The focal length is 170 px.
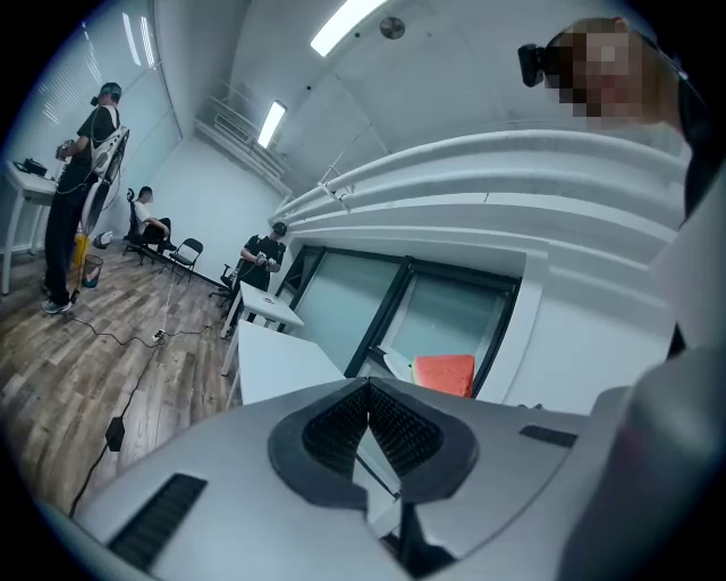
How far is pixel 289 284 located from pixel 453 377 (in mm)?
3162

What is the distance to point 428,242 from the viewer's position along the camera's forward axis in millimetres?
1123

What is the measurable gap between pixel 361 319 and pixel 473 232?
3.886 ft

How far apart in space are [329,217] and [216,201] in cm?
280.1

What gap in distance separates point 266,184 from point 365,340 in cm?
403.8

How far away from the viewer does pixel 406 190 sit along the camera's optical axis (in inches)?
40.61

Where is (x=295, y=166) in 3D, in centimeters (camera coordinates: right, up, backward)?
(-146.5, 262.1, -294.2)

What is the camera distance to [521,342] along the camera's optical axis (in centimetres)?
57.4

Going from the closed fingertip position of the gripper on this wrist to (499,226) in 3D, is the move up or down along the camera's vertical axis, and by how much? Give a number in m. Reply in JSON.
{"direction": "up", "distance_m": 0.467}

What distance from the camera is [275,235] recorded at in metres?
1.961

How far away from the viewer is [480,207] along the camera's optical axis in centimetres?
85.7

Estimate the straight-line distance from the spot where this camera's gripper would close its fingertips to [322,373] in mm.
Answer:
876

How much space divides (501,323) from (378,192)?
1239mm

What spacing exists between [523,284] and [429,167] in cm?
147.4

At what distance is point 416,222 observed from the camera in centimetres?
132.3

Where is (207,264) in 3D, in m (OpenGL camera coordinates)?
(-3.217, 0.546, -2.708)

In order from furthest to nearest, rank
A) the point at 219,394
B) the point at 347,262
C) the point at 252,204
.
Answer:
1. the point at 252,204
2. the point at 347,262
3. the point at 219,394

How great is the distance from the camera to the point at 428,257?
1324 millimetres

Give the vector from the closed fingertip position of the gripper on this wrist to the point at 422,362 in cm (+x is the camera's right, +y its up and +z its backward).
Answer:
(6.1, -3.3, -8.4)

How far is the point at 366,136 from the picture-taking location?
5.803ft

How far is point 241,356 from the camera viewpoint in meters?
0.588

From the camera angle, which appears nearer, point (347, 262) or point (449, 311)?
point (449, 311)

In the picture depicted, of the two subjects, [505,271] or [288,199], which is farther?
[288,199]

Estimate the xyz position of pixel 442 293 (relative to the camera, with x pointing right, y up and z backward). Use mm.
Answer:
(588, -11, -1239)

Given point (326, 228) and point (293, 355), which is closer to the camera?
point (293, 355)

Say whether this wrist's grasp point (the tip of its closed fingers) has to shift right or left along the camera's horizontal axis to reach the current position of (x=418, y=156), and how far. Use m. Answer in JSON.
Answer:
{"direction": "right", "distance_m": 0.269}

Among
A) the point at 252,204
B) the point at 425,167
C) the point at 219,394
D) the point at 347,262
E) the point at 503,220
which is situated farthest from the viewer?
the point at 252,204
